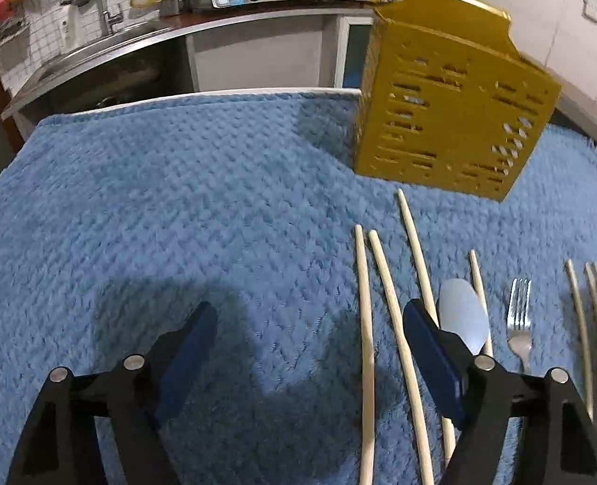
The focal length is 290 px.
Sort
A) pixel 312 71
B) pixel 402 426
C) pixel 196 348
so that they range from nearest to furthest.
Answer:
1. pixel 196 348
2. pixel 402 426
3. pixel 312 71

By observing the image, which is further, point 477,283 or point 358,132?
point 358,132

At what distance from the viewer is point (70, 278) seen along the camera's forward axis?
163 mm

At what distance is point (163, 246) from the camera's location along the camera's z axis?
18.4 cm

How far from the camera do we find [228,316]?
6.23 inches

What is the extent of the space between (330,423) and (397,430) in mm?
36

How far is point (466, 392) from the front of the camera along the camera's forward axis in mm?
64

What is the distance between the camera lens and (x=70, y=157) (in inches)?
9.59

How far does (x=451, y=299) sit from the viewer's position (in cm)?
16.3

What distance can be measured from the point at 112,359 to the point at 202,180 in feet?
0.495

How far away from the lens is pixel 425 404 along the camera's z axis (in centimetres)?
12.8

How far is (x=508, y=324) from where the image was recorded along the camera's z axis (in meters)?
0.154

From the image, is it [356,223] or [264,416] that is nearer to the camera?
[264,416]

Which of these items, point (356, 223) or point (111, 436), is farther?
point (356, 223)

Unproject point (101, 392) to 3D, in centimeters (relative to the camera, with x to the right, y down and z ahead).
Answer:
(-5.7, 4.4, 6.1)

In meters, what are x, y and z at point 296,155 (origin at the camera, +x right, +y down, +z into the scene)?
(-0.002, -0.075, 0.243)

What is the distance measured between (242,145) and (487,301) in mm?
238

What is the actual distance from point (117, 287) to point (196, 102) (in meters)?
0.237

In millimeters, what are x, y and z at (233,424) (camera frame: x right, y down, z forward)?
(-33, 92, 123)

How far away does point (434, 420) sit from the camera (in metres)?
0.122

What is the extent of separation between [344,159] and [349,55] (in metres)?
1.079

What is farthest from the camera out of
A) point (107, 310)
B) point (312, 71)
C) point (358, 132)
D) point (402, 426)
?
point (312, 71)

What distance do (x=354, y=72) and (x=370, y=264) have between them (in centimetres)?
123.9
